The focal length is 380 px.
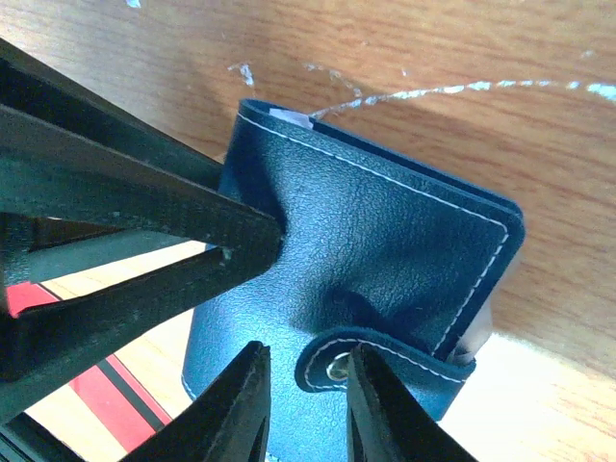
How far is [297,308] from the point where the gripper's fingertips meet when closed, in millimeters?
13

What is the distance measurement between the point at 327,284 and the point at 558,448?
79 millimetres

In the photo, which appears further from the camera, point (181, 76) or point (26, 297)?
point (26, 297)

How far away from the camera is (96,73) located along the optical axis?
0.137 m

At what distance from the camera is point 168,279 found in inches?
3.50

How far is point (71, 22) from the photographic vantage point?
13.5 cm

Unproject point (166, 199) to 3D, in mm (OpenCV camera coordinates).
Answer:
(-27, -6, 73)

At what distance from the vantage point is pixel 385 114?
9.7cm

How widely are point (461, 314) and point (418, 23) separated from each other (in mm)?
69

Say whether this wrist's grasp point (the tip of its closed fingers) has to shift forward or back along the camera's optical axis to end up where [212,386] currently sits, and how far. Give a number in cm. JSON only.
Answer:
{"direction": "back", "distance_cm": 2.9}

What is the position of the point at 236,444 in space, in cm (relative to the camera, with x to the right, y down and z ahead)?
(-1.2, 3.5, 6.0)

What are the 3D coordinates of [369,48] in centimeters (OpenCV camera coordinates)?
(1.5, -4.5, 9.4)

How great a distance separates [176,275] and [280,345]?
0.037 m

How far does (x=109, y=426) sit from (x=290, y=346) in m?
0.166

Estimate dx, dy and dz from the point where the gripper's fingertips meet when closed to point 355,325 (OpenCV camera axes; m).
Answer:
(0.011, -0.008, 0.000)

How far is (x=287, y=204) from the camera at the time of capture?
0.095 metres

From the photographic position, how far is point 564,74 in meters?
0.079

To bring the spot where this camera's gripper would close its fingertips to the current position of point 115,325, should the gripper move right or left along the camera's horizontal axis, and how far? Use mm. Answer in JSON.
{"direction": "left", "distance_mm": 43}

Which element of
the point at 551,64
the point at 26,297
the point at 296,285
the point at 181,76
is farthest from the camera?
the point at 26,297

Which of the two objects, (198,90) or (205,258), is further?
(198,90)

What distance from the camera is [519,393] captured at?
103mm

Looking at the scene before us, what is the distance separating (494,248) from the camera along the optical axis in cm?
8.0

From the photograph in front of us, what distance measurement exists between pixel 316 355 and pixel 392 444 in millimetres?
43

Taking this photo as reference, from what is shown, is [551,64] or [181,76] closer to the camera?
[551,64]

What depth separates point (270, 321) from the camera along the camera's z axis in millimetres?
106

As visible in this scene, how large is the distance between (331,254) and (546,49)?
0.065m

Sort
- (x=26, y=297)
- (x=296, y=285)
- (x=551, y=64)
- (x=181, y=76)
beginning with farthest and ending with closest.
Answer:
(x=26, y=297) > (x=181, y=76) > (x=296, y=285) > (x=551, y=64)
